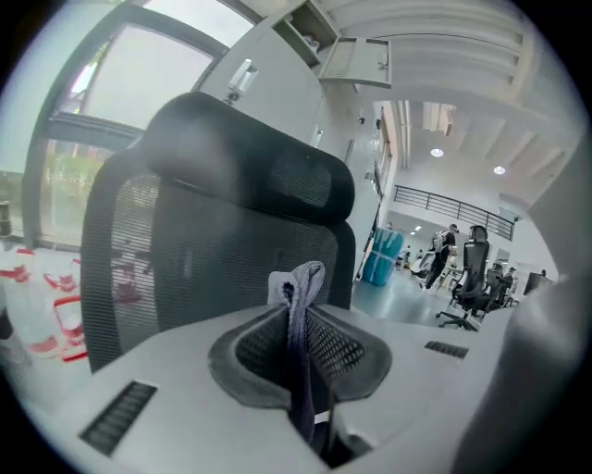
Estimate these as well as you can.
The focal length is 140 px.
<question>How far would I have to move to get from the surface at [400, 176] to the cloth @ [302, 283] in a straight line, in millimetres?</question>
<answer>approx. 7470 millimetres</answer>
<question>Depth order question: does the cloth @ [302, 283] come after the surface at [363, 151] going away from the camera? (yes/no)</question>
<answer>no</answer>
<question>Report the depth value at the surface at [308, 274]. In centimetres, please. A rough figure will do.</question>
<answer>approx. 10 centimetres</answer>
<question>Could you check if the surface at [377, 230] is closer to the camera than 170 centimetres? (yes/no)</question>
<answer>no</answer>
